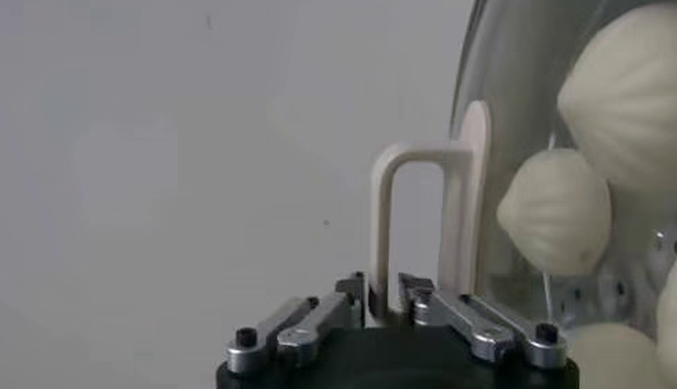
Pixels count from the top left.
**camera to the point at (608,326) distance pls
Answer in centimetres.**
Approx. 21.9cm

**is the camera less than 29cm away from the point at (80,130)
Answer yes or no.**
No

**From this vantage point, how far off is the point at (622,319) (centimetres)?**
Approx. 23.4cm

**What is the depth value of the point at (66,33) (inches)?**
Approx. 20.2in

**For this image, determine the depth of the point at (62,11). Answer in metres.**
Approx. 0.509m

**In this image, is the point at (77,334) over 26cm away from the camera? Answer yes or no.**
Yes

